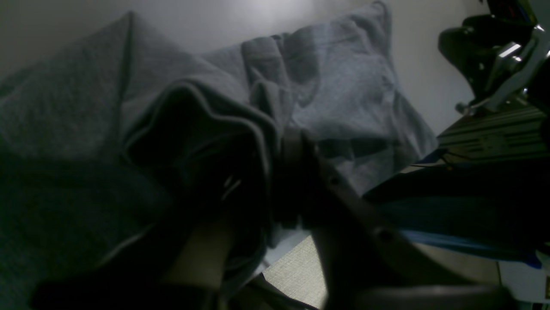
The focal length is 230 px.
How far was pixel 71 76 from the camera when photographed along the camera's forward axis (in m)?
0.13

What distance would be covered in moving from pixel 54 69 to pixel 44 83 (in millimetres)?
11

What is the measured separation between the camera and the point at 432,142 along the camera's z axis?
324 millimetres

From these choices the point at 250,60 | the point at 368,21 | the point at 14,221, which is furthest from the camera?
the point at 368,21

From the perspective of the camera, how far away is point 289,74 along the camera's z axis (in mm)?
228

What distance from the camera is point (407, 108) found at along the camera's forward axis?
0.31 meters

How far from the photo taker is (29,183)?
0.12 m

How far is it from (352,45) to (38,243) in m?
0.31

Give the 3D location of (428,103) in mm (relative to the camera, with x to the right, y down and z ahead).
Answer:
(219, -79, 342)

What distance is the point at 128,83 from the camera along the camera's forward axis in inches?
5.71

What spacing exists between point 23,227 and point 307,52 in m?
0.24

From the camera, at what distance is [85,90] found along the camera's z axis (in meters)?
0.14

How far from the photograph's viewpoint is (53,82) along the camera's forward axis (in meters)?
0.13

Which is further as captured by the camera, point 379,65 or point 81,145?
point 379,65

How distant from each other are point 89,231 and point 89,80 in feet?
0.29

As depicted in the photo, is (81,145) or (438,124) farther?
(438,124)

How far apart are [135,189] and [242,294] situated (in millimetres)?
176

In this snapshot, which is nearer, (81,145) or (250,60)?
(81,145)

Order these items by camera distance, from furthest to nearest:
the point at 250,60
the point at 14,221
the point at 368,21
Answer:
the point at 368,21 → the point at 250,60 → the point at 14,221

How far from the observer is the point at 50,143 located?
12.4cm

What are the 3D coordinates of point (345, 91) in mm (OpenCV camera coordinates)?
(70, -70, 251)

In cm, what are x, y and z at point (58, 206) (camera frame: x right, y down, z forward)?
(-12.1, 2.7, 12.6)

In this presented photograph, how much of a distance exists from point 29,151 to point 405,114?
0.36 meters
